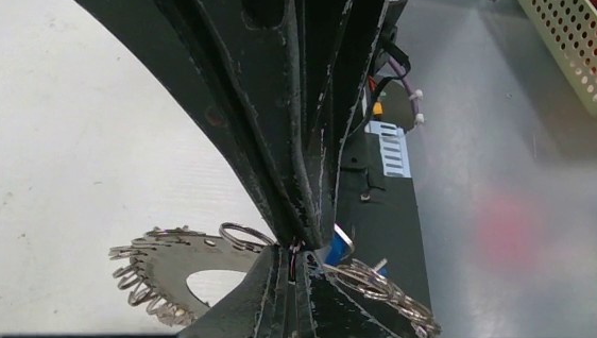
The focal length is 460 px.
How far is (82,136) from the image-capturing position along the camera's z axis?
42.0 cm

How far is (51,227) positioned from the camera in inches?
14.35

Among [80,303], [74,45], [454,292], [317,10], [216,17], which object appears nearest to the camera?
[216,17]

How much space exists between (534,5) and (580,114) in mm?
178

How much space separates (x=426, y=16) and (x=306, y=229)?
0.583 meters

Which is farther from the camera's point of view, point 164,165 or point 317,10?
point 164,165

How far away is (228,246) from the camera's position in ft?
0.522

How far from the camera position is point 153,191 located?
40.0cm

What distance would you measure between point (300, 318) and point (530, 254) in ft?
1.412

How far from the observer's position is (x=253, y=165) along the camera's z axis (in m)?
0.115

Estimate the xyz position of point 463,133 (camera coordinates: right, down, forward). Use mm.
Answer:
(186, -40, 524)

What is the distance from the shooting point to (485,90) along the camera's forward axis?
572 millimetres

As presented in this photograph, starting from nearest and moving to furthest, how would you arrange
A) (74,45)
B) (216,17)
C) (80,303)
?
(216,17) < (80,303) < (74,45)

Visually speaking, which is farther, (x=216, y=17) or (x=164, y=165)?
(x=164, y=165)

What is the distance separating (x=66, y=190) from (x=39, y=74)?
0.457 ft

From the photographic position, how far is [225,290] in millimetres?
362

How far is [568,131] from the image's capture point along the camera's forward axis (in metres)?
0.560

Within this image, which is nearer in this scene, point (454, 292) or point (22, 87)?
point (454, 292)

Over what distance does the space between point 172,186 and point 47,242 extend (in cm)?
10.9

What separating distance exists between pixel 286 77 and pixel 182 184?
1.085ft

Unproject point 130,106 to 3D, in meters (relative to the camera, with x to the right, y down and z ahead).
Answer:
(-0.163, -0.060, 0.449)

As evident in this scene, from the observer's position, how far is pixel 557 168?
520mm

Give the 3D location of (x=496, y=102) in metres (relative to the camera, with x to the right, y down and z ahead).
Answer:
(0.240, -0.080, 0.564)
